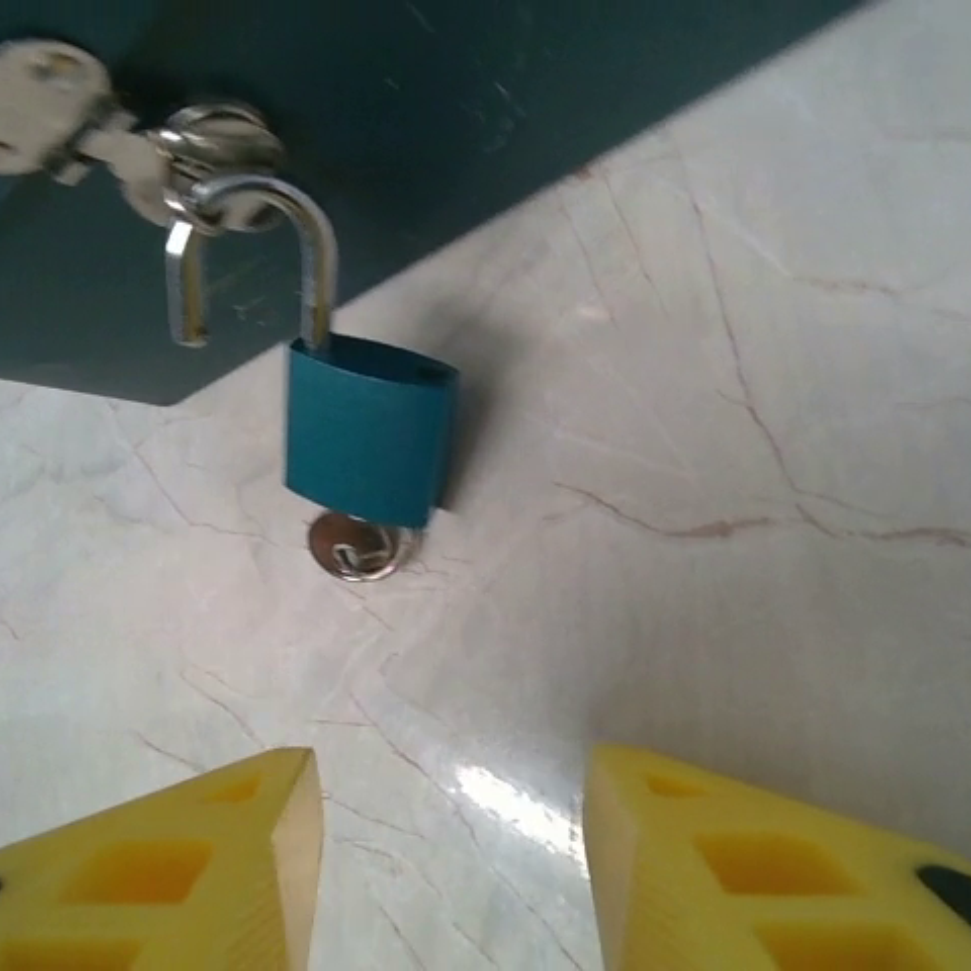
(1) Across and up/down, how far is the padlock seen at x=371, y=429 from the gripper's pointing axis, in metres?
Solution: It's 0.011 metres to the left and 0.032 metres up in the gripper's frame.
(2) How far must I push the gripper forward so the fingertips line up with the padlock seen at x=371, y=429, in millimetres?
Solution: 33 millimetres.
